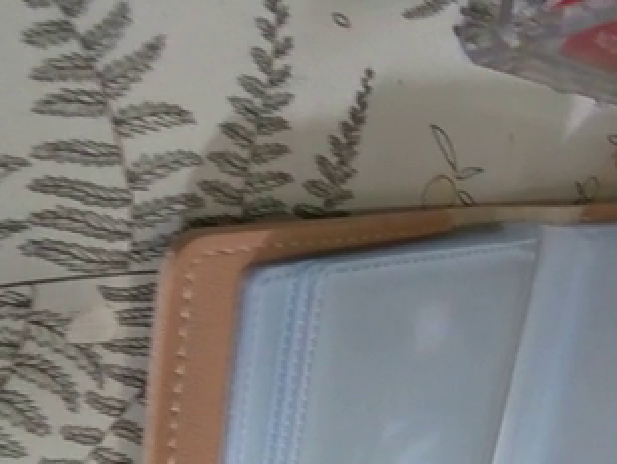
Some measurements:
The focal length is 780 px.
Query: How far off is the surface at (536, 313) from the surface at (357, 124)? Round it.
Result: 0.06 m
Query: Check: the surface at (434, 391) nearer than 0.3 m to camera? Answer yes or no.
Result: Yes
Query: the surface at (536, 313) vs the surface at (134, 379), which is further away
Result: The surface at (536, 313)
